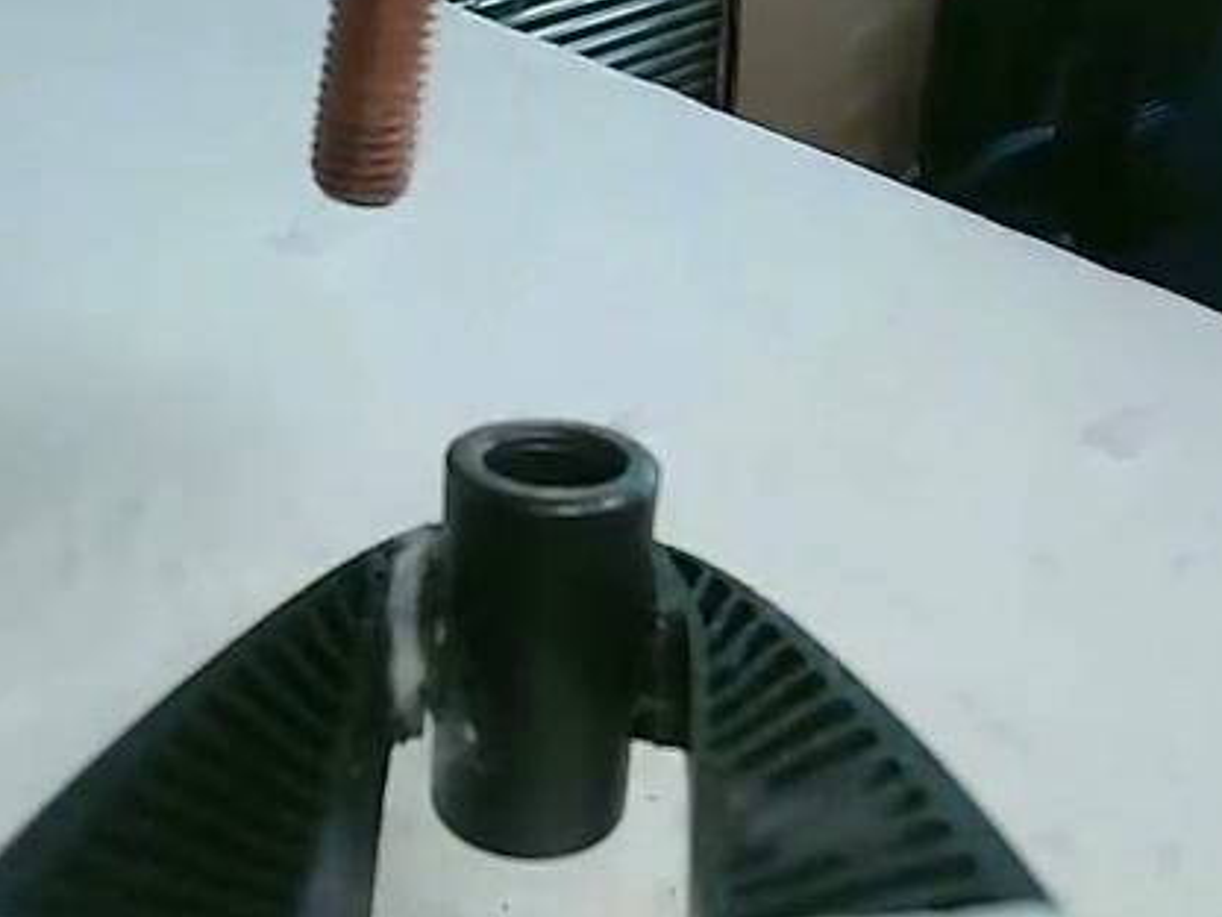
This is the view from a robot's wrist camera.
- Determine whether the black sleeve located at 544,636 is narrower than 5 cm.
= Yes
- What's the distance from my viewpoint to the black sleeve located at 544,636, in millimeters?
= 123
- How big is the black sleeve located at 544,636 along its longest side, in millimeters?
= 43
